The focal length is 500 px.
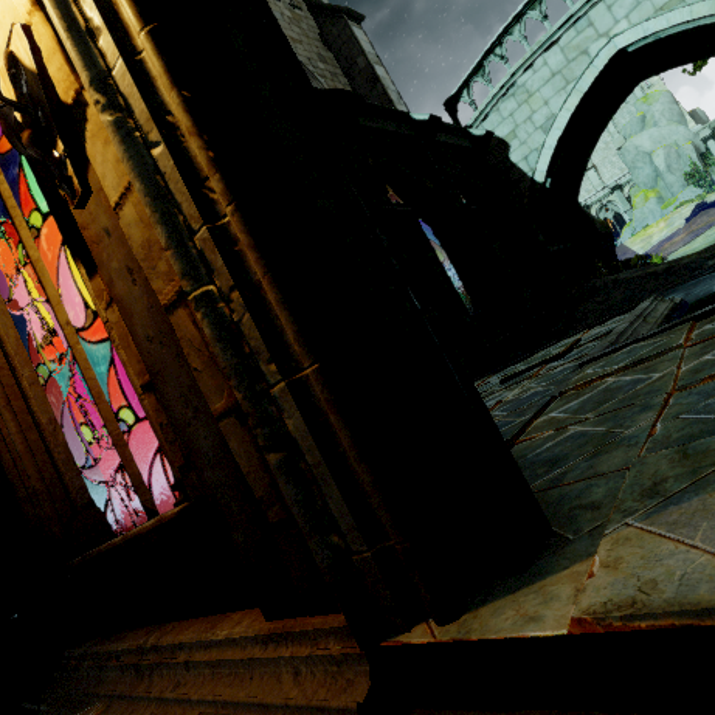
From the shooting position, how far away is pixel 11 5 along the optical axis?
174 centimetres

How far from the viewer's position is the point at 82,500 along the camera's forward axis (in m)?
3.41

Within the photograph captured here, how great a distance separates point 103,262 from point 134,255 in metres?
0.22

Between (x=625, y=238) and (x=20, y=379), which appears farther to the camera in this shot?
(x=625, y=238)

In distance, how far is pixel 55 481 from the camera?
346 cm

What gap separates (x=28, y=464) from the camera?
338 cm

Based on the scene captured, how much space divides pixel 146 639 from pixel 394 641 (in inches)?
63.8

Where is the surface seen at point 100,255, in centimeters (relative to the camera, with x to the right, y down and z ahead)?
(-92, -37, 178)

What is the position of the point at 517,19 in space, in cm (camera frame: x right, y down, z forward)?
(445, -941, 1345)

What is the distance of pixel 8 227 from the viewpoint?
4.14 m

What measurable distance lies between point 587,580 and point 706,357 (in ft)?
6.10

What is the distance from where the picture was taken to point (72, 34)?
4.68ft

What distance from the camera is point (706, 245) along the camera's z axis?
1285cm

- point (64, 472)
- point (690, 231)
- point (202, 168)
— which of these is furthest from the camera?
point (690, 231)

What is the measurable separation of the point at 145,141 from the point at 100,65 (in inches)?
10.3

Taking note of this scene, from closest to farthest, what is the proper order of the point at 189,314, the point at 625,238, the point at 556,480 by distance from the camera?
1. the point at 189,314
2. the point at 556,480
3. the point at 625,238

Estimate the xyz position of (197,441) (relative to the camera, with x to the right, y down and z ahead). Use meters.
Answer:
(-0.53, 0.28, 1.68)

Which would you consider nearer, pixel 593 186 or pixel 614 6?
pixel 614 6

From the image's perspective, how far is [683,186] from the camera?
40071mm

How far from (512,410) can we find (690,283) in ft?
24.7

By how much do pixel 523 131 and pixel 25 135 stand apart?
14.7m

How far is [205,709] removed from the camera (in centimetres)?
171

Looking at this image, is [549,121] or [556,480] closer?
[556,480]
